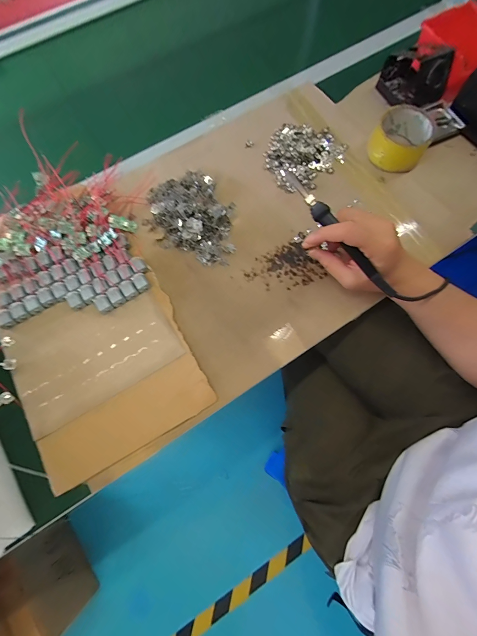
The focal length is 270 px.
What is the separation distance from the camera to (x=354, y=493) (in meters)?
0.407

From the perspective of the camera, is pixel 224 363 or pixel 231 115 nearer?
pixel 224 363

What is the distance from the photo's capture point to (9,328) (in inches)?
14.54

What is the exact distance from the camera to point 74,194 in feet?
1.428

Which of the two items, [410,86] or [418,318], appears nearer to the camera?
[418,318]

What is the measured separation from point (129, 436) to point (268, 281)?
27.5cm

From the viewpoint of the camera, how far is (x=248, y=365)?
1.207ft

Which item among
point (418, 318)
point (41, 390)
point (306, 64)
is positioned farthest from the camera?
point (306, 64)

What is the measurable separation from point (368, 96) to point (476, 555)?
667mm

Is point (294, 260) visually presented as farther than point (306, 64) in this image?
No

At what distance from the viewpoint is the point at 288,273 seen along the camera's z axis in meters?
0.403

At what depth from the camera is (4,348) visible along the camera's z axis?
36.4 centimetres

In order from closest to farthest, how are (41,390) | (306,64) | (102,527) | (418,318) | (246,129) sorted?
(41,390), (418,318), (246,129), (102,527), (306,64)

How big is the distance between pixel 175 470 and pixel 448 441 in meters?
0.949

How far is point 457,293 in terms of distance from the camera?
369 mm

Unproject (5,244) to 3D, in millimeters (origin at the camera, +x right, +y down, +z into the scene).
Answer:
(-332, -105, 390)

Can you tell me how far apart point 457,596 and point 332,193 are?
18.11 inches

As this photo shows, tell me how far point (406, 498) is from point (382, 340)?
21.4 cm

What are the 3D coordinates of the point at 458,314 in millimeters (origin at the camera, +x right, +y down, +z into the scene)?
(296, -5, 367)

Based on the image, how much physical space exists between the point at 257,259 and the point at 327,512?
0.404 metres

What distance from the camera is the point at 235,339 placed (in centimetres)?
37.9

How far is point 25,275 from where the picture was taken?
381mm

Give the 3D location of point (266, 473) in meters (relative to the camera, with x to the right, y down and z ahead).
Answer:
(0.103, 0.572, 1.006)
